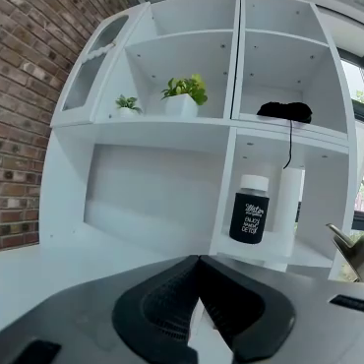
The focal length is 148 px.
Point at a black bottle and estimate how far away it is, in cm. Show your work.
Location: (249, 210)
Edges: (234, 206), (267, 212)
Span in the image = sqrt((267 - 234)**2 + (212 - 206)**2) = 34 px
Actual span ~ 7.5 cm
Distance from the camera = focal length * actual span / span in the image = 148 * 7.5 / 34 = 32.6 cm
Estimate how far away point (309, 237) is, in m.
0.332
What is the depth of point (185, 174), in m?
0.634
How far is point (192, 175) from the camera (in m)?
0.627
